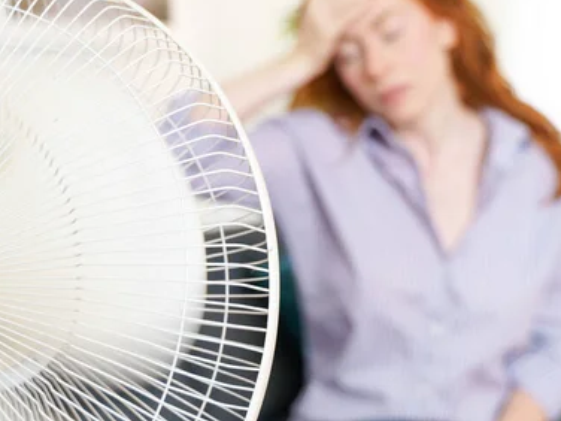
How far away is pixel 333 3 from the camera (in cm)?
131

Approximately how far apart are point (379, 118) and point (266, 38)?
3.53 feet

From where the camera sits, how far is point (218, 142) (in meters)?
0.69

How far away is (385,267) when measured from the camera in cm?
128

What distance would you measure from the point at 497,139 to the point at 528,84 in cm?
120

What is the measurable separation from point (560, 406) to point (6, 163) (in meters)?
0.93

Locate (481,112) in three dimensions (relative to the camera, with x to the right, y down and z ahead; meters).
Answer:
(0.27, -0.13, 1.44)

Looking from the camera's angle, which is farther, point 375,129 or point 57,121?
point 375,129

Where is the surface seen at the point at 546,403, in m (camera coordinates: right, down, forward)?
(0.33, 0.24, 1.32)

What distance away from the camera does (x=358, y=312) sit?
128 cm

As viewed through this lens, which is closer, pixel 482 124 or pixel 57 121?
pixel 57 121

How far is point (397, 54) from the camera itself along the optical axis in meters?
1.32

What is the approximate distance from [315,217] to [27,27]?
0.70 meters

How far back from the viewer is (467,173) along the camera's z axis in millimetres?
1390

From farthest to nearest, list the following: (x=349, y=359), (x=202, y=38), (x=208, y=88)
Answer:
(x=202, y=38) → (x=349, y=359) → (x=208, y=88)

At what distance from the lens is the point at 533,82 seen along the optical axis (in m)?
2.51

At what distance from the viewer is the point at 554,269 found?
1.41 m

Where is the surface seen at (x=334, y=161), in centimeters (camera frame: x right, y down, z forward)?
(7, -6, 134)

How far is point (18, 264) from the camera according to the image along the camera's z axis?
624mm

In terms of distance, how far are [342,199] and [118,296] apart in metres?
0.72

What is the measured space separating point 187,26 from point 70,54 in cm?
147

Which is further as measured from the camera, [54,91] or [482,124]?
[482,124]

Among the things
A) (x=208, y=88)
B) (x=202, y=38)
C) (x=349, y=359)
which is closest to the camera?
(x=208, y=88)
